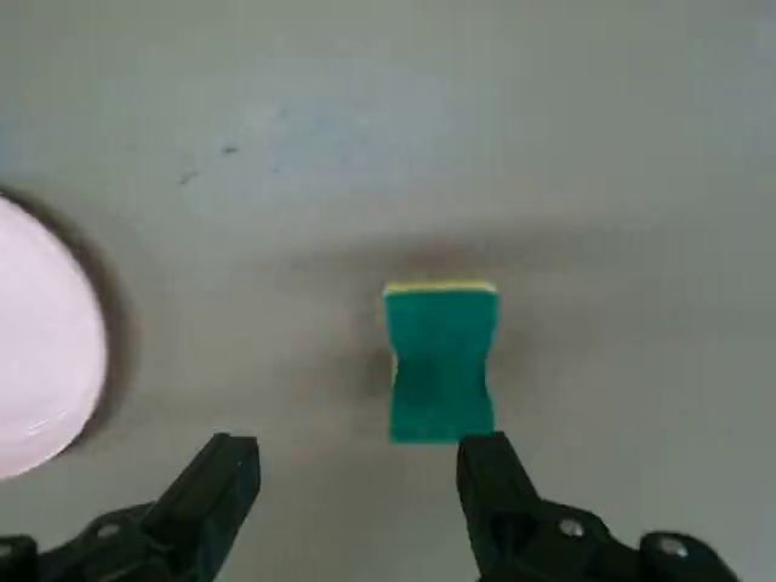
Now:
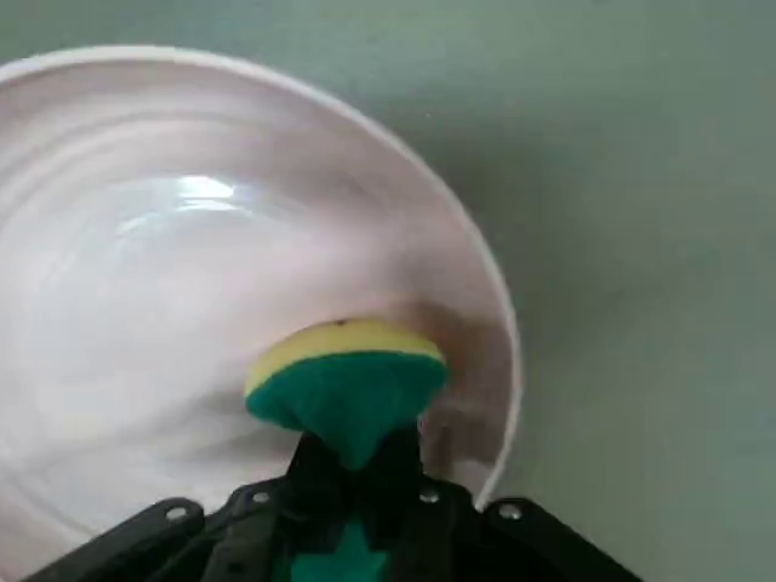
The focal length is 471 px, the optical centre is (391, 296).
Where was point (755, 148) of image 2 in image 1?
[253, 260]
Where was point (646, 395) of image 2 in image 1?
[211, 382]
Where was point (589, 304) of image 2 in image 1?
[176, 324]
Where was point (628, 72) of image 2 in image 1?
[188, 215]
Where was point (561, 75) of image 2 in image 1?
[157, 211]
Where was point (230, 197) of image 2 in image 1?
out of view
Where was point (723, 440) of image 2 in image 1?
[257, 419]
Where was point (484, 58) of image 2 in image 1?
[121, 198]
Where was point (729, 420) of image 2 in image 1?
[259, 406]
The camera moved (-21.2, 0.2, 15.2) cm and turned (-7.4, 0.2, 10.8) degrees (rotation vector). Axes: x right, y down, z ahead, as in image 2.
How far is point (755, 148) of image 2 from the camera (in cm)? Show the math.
In image 1: (253, 260)
Lens distortion: small
Without the rotation = (253, 260) rotated by (7.4, -0.2, -10.8) degrees = (239, 226)
Shift in x = 239 − 755 = -516 px
Pixels from centre = 239 − 391 = -152 px
Depth = (focal length × move right − pixels from centre × move ahead) ÷ shift = (471 × (-21.2) − (-152) × 15.2) ÷ (-516) = (-9985.2 − (-2310.4)) ÷ (-516) = -7674.8 ÷ (-516) = 14.9 cm
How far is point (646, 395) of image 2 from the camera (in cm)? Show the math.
In image 1: (211, 382)
Lens distortion: small
Without the rotation = (211, 382) rotated by (7.4, -0.2, -10.8) degrees = (226, 352)
Shift in x = 226 − 646 = -420 px
Pixels from centre = 226 − 391 = -165 px
Depth = (focal length × move right − pixels from centre × move ahead) ÷ shift = (471 × (-21.2) − (-165) × 15.2) ÷ (-420) = (-9985.2 − (-2508)) ÷ (-420) = -7477.2 ÷ (-420) = 17.8 cm
